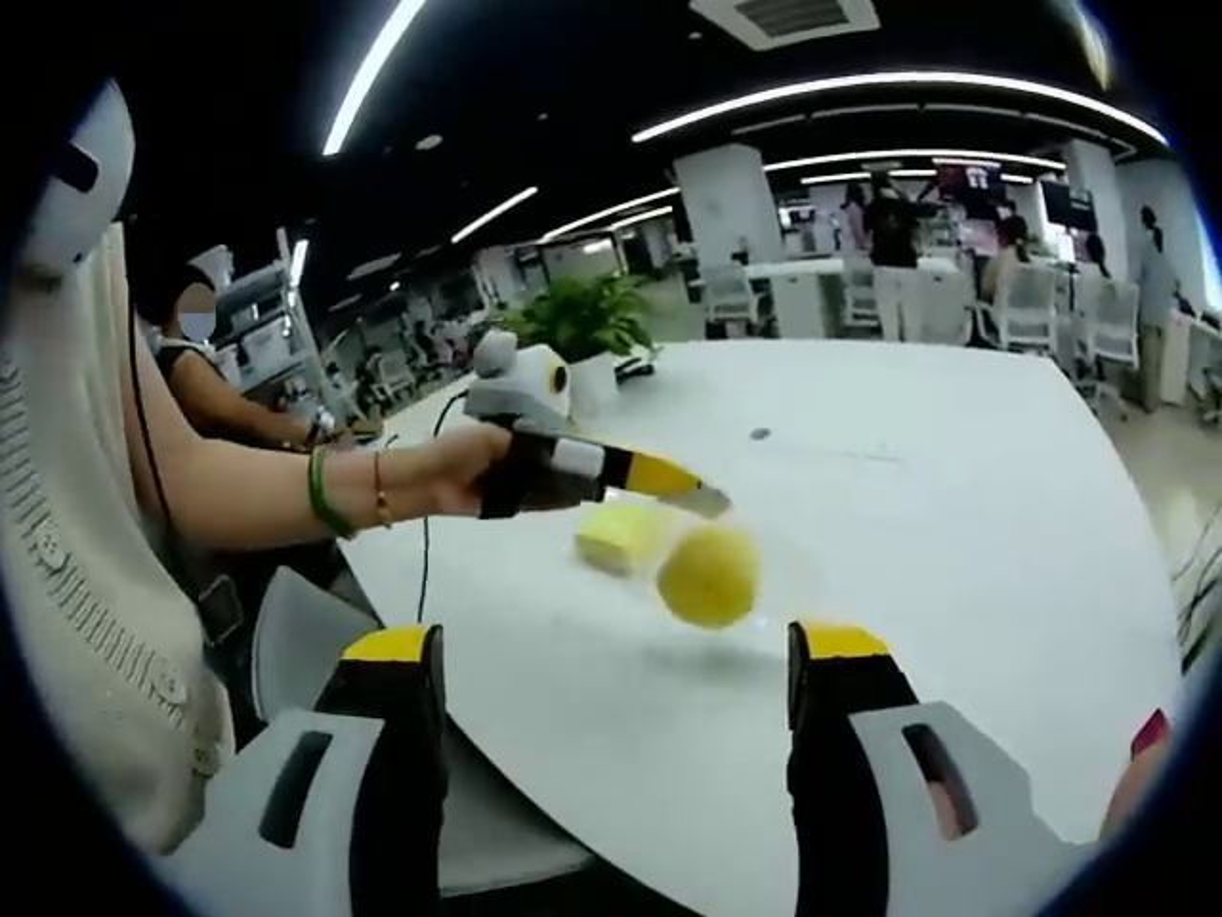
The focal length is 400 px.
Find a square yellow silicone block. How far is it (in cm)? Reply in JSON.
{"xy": [617, 539], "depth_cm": 44.5}
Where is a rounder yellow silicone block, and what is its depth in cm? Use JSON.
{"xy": [711, 572], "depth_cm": 26.0}
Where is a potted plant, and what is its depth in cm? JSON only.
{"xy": [587, 319], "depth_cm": 85.2}
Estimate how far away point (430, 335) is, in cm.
518.3
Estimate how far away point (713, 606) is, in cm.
26.5
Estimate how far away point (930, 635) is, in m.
0.246
